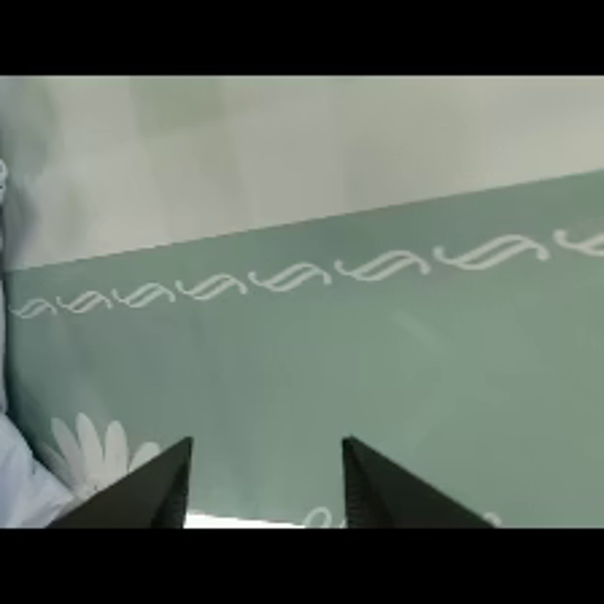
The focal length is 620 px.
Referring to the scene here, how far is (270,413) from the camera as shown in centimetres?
26.7

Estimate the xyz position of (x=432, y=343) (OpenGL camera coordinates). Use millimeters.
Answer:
(61, -3, -221)

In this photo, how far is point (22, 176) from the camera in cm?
29.7

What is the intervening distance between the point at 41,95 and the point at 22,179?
0.139 feet

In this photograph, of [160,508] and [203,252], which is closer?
[160,508]

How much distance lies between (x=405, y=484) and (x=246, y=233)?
4.97 inches

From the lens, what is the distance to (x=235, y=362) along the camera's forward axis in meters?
0.267

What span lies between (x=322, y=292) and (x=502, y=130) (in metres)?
0.083

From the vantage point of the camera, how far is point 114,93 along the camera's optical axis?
0.840ft

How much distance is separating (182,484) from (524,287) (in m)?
0.125

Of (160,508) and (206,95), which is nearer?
(160,508)

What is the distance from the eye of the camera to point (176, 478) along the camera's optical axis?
0.550 ft

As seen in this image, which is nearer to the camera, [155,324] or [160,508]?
[160,508]

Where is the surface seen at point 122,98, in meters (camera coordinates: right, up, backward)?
(-0.058, 0.098, -0.255)

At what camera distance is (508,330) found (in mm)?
207

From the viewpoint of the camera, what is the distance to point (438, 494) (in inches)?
5.95

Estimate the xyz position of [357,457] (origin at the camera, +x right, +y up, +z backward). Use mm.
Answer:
(27, -35, -178)

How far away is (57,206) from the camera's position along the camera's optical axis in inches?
11.53

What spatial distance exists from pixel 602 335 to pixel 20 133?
10.10 inches

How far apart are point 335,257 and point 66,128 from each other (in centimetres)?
13.8

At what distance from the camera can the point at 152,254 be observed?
0.274 metres
